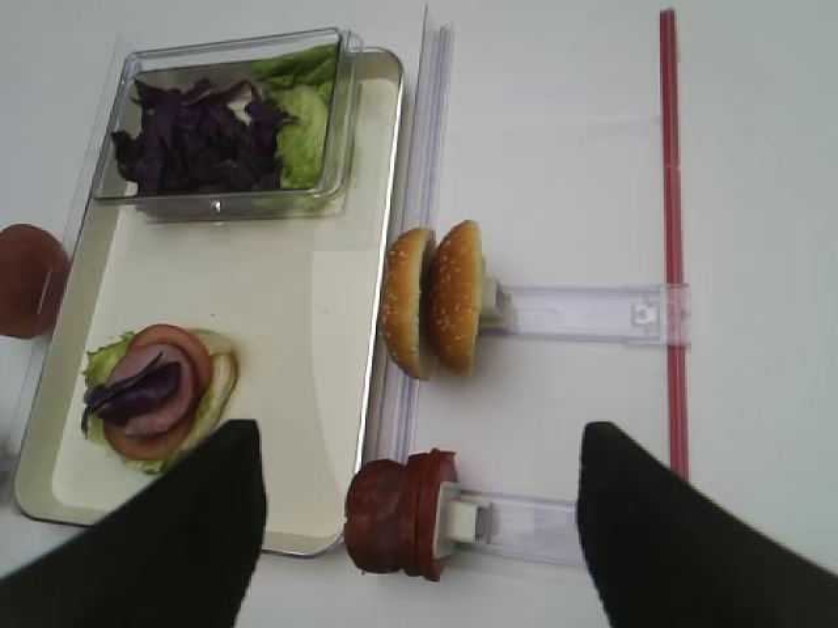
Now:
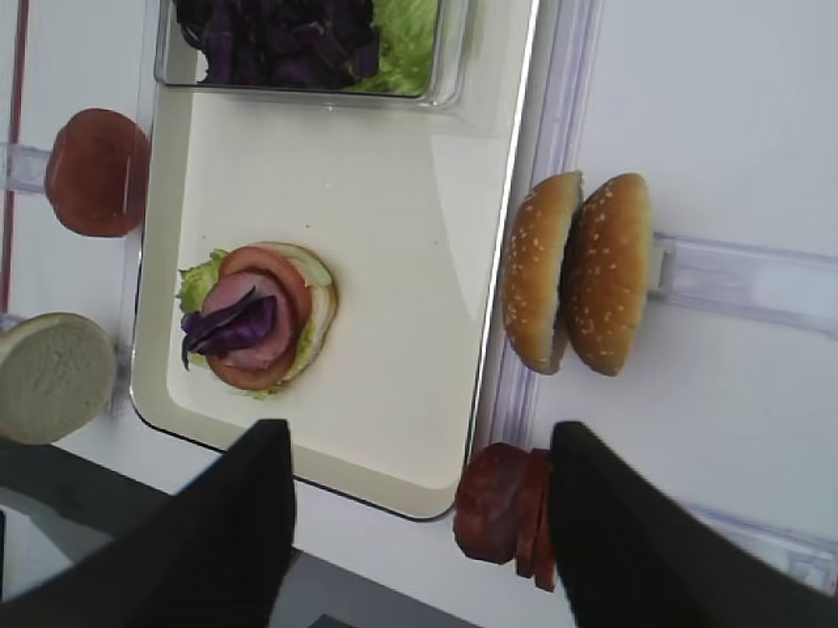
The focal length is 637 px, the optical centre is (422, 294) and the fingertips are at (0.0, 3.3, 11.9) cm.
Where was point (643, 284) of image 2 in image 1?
[479, 278]
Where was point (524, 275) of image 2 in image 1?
[394, 277]
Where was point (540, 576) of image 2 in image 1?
[423, 559]
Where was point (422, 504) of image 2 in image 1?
[311, 547]
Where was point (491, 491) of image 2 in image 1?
[377, 492]
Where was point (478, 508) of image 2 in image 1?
[366, 506]
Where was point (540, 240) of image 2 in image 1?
[404, 251]
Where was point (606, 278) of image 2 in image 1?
[454, 279]
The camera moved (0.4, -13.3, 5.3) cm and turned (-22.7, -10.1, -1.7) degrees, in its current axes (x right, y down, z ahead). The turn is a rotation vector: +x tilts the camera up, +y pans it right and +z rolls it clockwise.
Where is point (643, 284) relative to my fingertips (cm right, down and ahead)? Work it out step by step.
In image 1: (479, 278)
Lens distortion: small
Without the rotation = (479, 278) rotated by (22.7, 10.1, 1.7) degrees = (613, 6)
Parallax in y = 6 - 284 = -278 px
Pixels from centre = 6 - 294 = -288 px
Depth = (focal length * move down - pixels from centre * move ahead) / parallax = (637 * (-13.3) - (-288) * 5.3) / (-278) = (-8472.1 - (-1526.4)) / (-278) = -6945.7 / (-278) = 25.0 cm
Right of the camera = (x - centre x) * depth / focal length = (643 - 422) * 25.0 / 637 = 8.7 cm
Down from the camera = (y - centre y) * depth / focal length = (284 - 294) * 25.0 / 637 = -0.4 cm
From the fingertips = (right, down, depth) - fingertips = (8.7, -0.4, 25.0) - (0.0, 3.3, 11.9) = (8.7, -3.7, 13.1) cm
If I closed now, would that point be between the fingertips? no
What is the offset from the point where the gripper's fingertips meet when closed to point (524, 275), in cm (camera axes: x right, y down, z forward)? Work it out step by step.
In image 1: (394, 277)
Lens distortion: small
Without the rotation = (394, 277) rotated by (22.7, 10.1, 1.7) degrees = (516, 6)
Parallax in y = 6 - 275 = -269 px
Pixels from centre = 6 - 294 = -288 px
Depth = (focal length * move down - pixels from centre * move ahead) / parallax = (637 * (-13.3) - (-288) * 5.3) / (-269) = (-8472.1 - (-1526.4)) / (-269) = -6945.7 / (-269) = 25.8 cm
Right of the camera = (x - centre x) * depth / focal length = (524 - 422) * 25.8 / 637 = 4.1 cm
Down from the camera = (y - centre y) * depth / focal length = (275 - 294) * 25.8 / 637 = -0.8 cm
From the fingertips = (right, down, depth) - fingertips = (4.1, -0.8, 25.8) - (0.0, 3.3, 11.9) = (4.1, -4.1, 13.9) cm
If I closed now, would that point be between the fingertips? no
